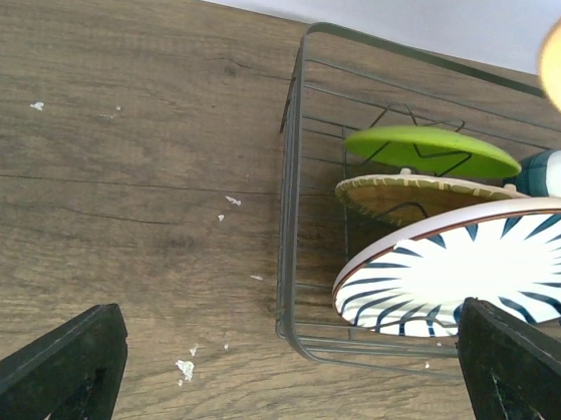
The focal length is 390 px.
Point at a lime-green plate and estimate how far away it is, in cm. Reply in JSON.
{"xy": [390, 143], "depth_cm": 31.9}
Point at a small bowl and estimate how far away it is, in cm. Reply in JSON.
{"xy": [560, 173], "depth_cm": 38.9}
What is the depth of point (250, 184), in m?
0.365
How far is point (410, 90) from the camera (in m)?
0.485
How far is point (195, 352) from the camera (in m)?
0.295
